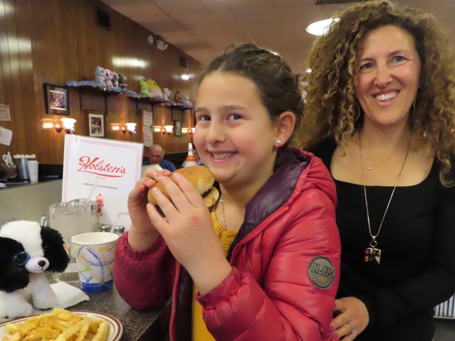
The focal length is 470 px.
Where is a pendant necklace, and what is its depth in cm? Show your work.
Location: (373, 241)
Endpoints: (360, 132), (372, 260)
Size in the image = √((372 − 360)² + (260 − 132)²) = 129 px
Real size ≈ 27.3 cm
Depth = focal length × real size / size in the image = 470 × 27.3 / 129 = 99.5 cm
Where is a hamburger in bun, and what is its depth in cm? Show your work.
Location: (198, 182)
Endpoints: (149, 190), (213, 182)
Size in the image = √((213 − 149)² + (190 − 182)²) = 64 px
Real size ≈ 10.8 cm
Depth = focal length × real size / size in the image = 470 × 10.8 / 64 = 79.3 cm
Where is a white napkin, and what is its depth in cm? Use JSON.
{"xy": [58, 288], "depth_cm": 90.9}
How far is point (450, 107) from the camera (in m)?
1.031
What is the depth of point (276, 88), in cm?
80.1
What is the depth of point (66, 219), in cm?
110.7
